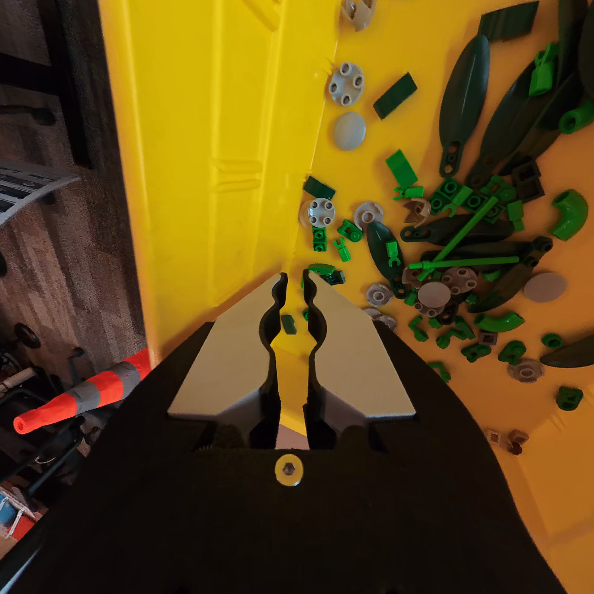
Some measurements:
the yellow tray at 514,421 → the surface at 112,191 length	1.455 m
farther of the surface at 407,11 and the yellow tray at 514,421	the yellow tray at 514,421
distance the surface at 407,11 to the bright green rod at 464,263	0.108 m
